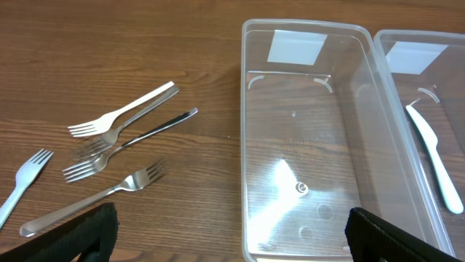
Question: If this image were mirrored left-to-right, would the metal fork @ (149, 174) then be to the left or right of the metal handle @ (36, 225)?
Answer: Left.

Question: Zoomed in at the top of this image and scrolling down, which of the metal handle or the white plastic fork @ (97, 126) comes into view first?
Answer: The white plastic fork.

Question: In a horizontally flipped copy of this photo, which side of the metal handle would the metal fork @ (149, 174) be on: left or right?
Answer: Left.

